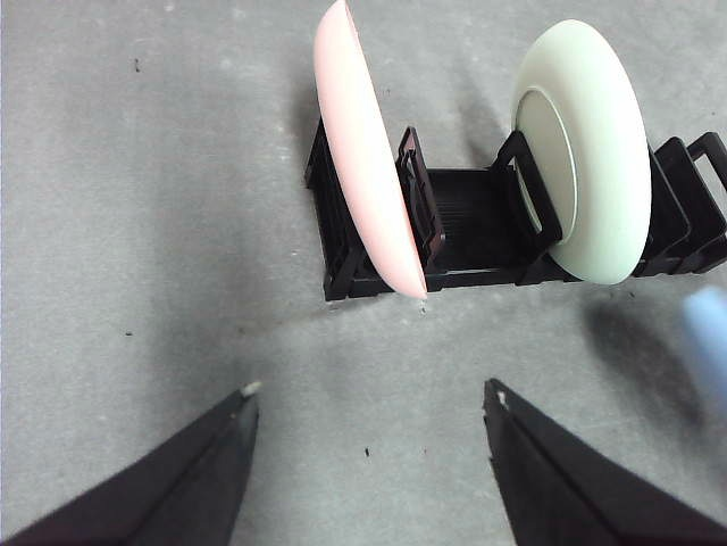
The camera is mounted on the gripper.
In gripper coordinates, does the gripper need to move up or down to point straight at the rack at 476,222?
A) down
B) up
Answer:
A
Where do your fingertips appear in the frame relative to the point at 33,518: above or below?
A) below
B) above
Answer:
B
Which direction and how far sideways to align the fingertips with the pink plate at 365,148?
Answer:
Left 0.5 centimetres.
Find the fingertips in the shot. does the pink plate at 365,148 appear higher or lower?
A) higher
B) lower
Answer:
A
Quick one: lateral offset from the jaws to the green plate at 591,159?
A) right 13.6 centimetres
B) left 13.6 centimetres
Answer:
A
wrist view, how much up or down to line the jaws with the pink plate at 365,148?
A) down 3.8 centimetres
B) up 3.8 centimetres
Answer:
B
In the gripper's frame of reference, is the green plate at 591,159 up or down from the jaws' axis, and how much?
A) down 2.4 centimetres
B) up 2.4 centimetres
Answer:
B
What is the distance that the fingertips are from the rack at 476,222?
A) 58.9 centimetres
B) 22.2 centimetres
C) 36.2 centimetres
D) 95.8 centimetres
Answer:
C
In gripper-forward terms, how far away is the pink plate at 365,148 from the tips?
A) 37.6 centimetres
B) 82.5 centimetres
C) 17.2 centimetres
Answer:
C
